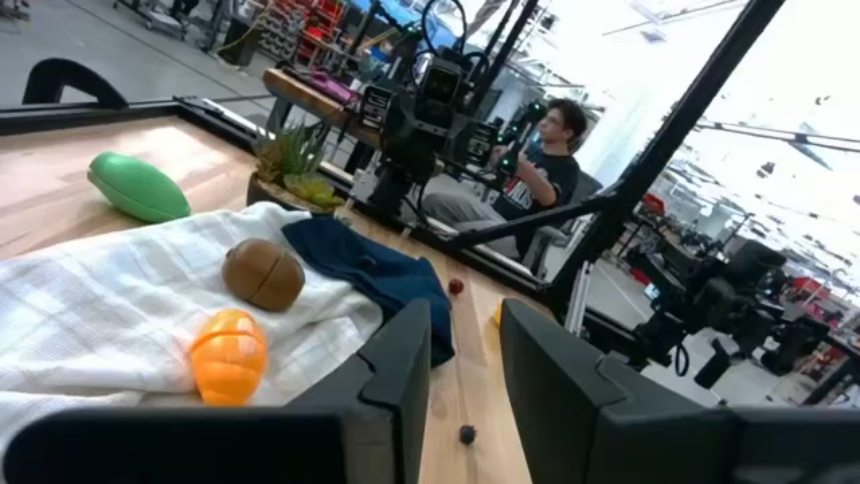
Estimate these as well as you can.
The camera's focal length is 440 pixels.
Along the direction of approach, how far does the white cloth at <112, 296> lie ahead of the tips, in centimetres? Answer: 15 cm
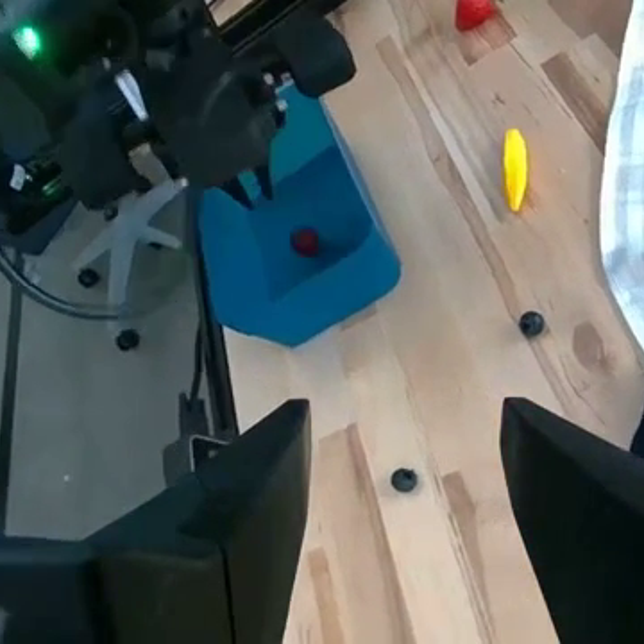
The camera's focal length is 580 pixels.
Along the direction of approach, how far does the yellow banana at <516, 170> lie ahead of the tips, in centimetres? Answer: 31 cm
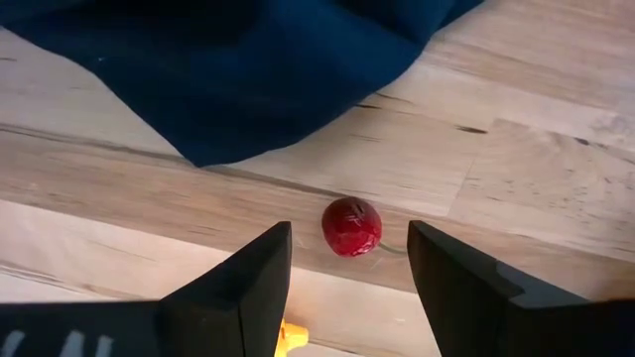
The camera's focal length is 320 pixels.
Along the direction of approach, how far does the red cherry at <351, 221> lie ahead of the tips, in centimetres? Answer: 1 cm
